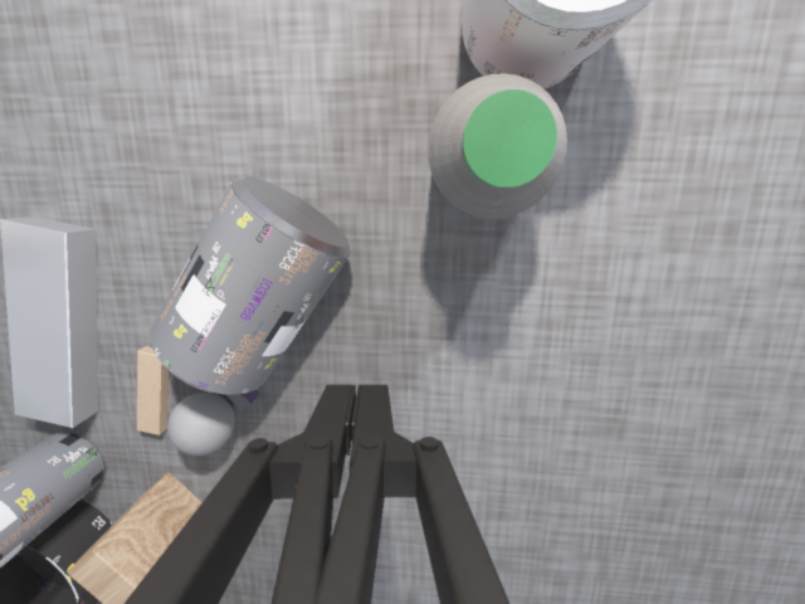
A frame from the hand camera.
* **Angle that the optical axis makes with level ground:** 74 deg
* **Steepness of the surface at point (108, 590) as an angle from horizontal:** 0 deg
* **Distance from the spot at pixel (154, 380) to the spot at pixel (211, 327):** 5 in
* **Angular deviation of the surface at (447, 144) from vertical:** 31 deg
